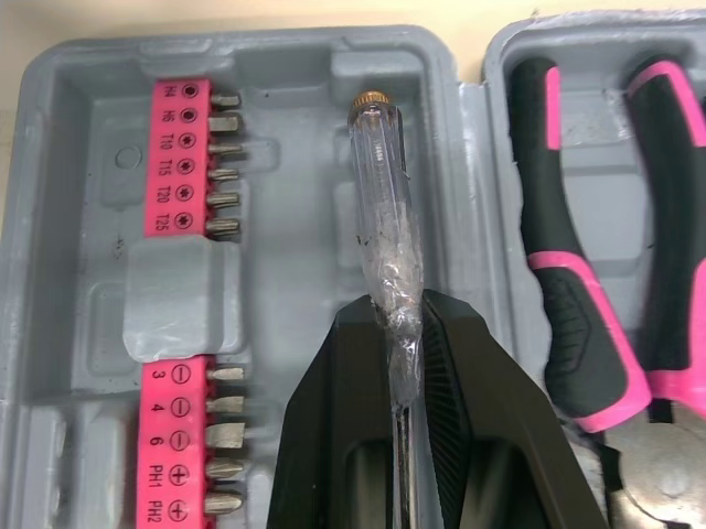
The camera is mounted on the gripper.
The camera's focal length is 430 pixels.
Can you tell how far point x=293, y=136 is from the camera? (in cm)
about 12.4 cm

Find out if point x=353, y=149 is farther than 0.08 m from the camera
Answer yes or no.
yes

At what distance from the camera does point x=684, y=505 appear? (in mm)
about 97 mm

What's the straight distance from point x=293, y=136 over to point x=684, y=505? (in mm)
about 132 mm

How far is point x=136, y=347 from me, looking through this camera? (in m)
about 0.104 m

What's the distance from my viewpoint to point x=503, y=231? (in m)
about 0.110 m

